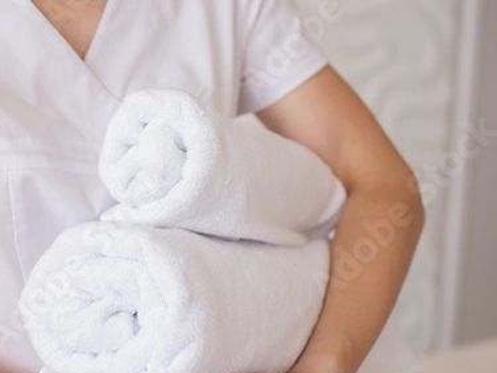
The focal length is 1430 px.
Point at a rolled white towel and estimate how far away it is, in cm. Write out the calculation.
Position in the image: (162, 316)
Edge pixels: (30, 338), (323, 290)
Apparent span = sqrt((323 - 30)^2 + (338 - 290)^2) = 297 px
True span ≈ 26.0 cm
Depth = focal length * true span / apparent span = 1430 * 26.0 / 297 = 125.2 cm
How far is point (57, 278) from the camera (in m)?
1.27
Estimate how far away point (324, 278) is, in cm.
145.3
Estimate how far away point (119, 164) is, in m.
1.29
